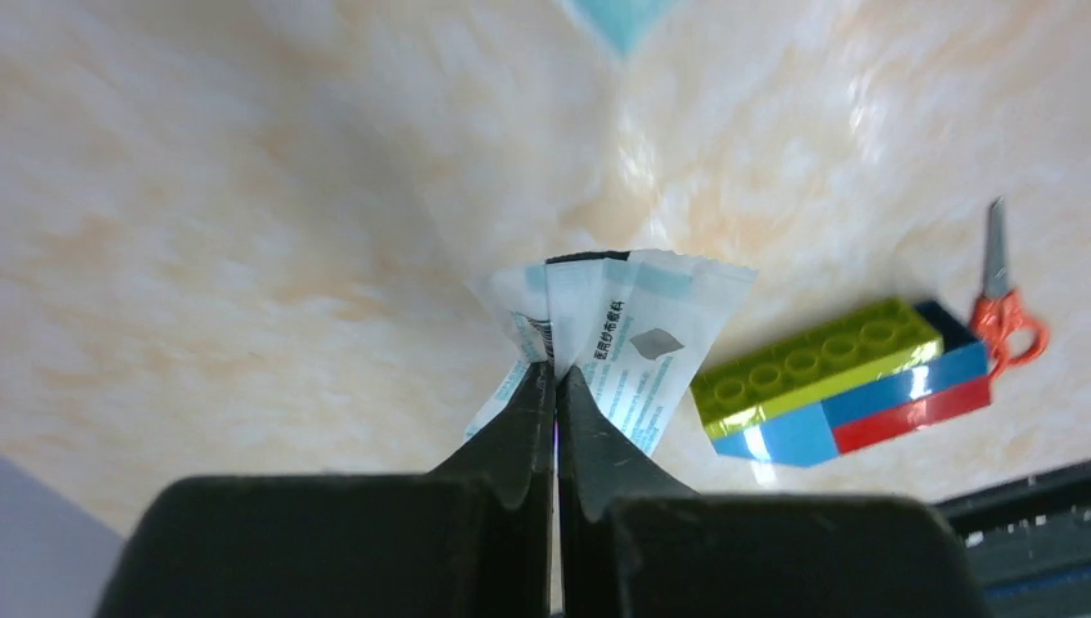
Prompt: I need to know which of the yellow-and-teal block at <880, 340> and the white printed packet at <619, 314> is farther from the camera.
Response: yellow-and-teal block

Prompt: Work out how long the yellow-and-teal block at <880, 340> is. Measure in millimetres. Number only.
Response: 97

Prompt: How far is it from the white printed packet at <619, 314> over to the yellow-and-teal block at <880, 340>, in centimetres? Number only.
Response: 15.2

